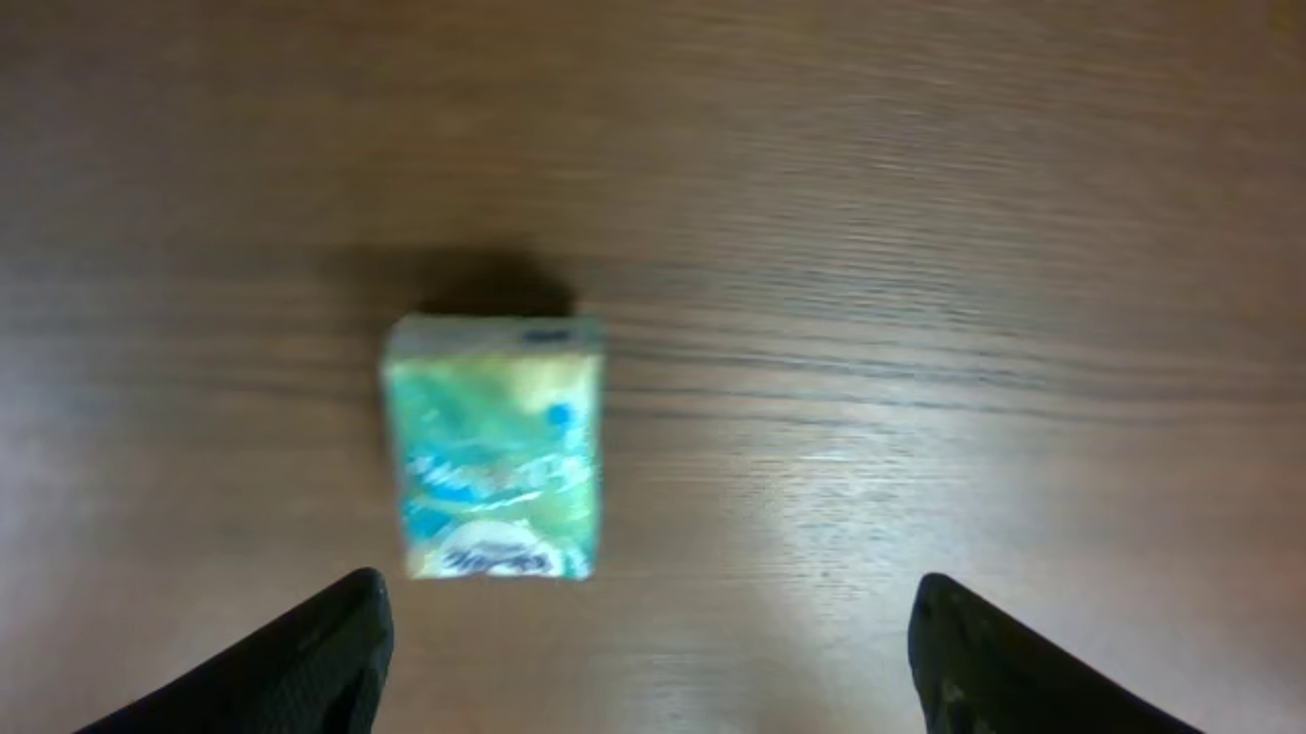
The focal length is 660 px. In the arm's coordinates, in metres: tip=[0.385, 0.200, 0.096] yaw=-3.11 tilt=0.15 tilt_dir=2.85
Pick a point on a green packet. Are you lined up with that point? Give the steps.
Green packet: pixel (492, 380)
Spot straight below the gripper: (603, 352)
Error right in the picture ~ -0.026 m
Error up in the picture ~ 0.000 m
Picture right, in the arm's axes = (cos(yaw), sin(yaw)) = (cos(-3.11), sin(-3.11)) = (-1.000, -0.032)
Picture up, in the arm's axes = (-sin(yaw), cos(yaw)) = (0.032, -1.000)
Move = error right * picture right + error up * picture up = -0.026 * (-1.000, -0.032) + 0.000 * (0.032, -1.000) = (0.026, 0.001) m
Target = tip + move = (0.385, 0.200) + (0.026, 0.001) = (0.411, 0.201) m
Distance to move = sqrt(0.026**2 + 0.001**2) = 0.026 m
Lined up (within 0.02 m)? 0.026 >= 0.02, so no
